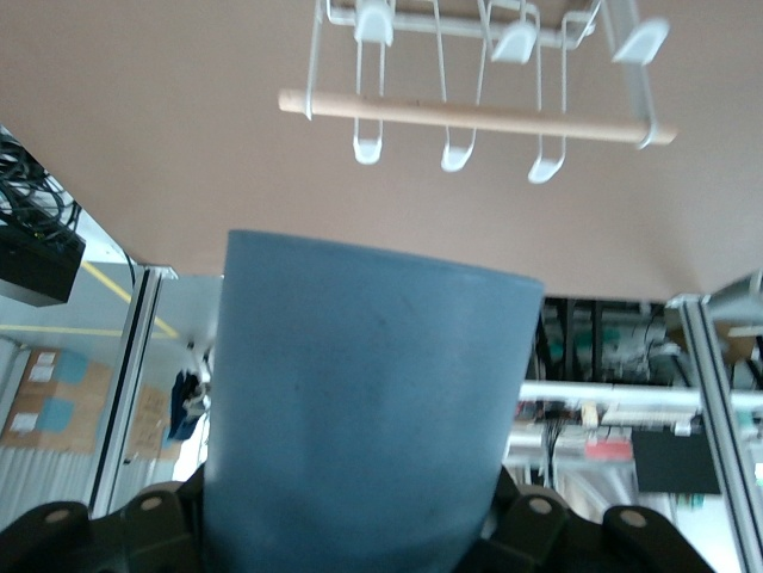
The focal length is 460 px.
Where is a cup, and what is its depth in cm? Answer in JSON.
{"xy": [363, 405], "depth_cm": 8.1}
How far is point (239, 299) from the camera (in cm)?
8.8
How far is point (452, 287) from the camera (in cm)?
8.1
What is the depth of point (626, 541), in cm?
9.6
